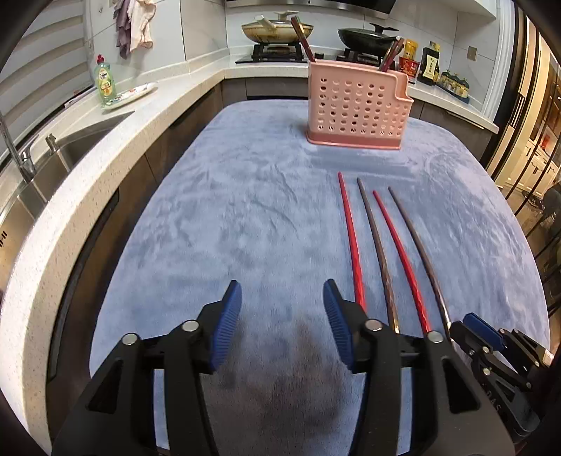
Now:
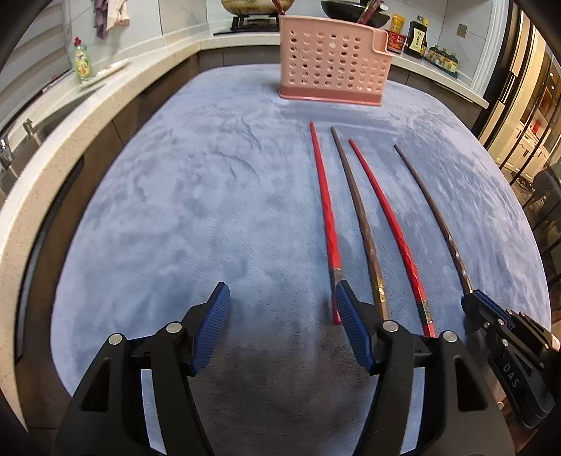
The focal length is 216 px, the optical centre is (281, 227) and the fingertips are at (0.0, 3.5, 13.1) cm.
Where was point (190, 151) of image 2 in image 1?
[230, 198]
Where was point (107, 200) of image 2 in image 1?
[149, 239]
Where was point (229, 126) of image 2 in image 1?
[264, 174]
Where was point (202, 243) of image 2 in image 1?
[251, 291]
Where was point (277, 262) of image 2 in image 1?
[316, 308]
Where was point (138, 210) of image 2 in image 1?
[184, 254]
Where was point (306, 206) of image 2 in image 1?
[338, 259]
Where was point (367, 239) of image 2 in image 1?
[387, 288]
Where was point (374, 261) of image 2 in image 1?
[393, 306]
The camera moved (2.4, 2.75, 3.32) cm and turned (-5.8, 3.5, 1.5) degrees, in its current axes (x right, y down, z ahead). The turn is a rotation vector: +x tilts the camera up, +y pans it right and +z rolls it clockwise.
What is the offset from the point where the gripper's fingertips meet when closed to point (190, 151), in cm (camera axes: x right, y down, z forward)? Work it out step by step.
In image 1: (230, 198)
Lens distortion: too large to triangulate
Depth by eye ≈ 22.6 cm
Right of the camera ≈ -10.6 cm
Down from the camera ≈ -9.0 cm
Offset = (right, down, depth) - fingertips = (-10.6, -9.0, 22.6) - (0.0, 3.5, 13.1) = (-10.6, -12.5, 9.5) cm
If I closed now, would that point be between the fingertips? no
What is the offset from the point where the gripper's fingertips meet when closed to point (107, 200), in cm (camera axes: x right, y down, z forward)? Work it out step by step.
In image 1: (149, 239)
Lens distortion: too large to triangulate
Depth by eye ≈ 18.6 cm
Right of the camera ≈ -19.9 cm
Down from the camera ≈ -3.1 cm
Offset = (right, down, depth) - fingertips = (-19.9, -3.1, 18.6) - (0.0, 3.5, 13.1) = (-19.9, -6.6, 5.5) cm
If I closed now, would that point be between the fingertips? no
